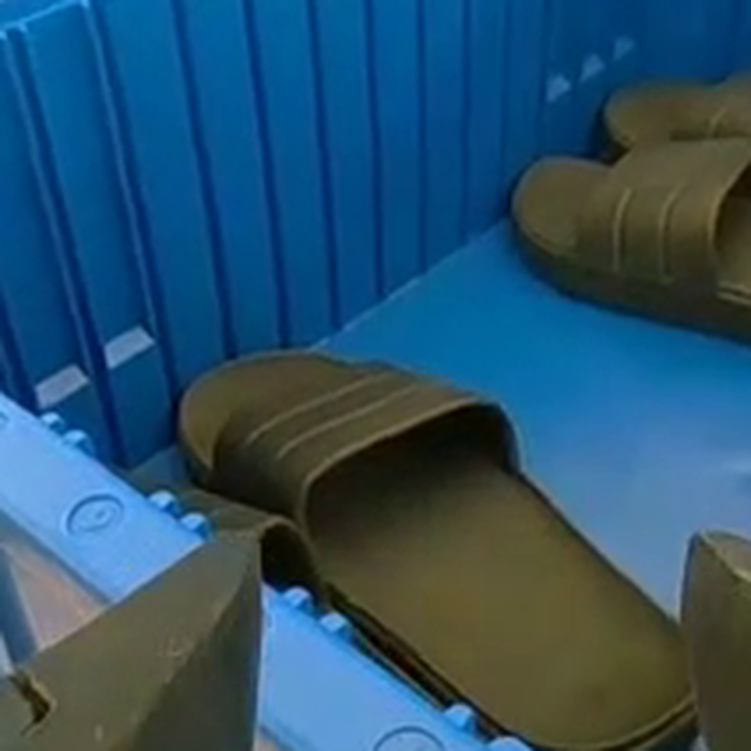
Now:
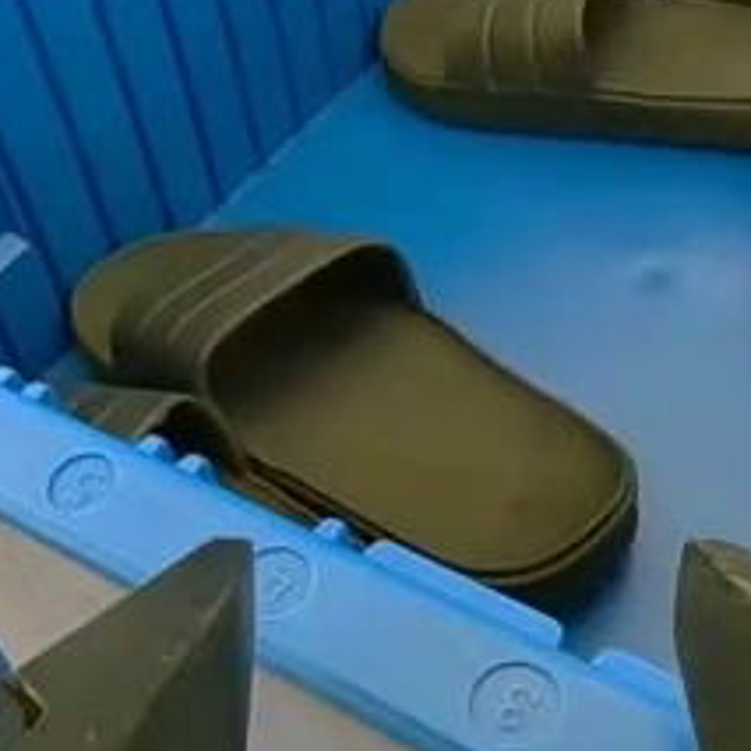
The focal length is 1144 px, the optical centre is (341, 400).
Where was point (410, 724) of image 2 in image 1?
out of view
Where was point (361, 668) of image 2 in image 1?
out of view
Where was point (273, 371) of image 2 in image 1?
[367, 508]
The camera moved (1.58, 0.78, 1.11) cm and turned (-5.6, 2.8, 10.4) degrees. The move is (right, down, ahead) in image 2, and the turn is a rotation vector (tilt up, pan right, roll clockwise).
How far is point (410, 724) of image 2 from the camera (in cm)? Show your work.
Same point in image 1: out of view, so can't triangulate
Depth by eye ≈ 12.3 cm
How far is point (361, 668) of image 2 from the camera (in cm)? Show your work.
Same point in image 1: out of view, so can't triangulate
Depth by eye ≈ 12.8 cm
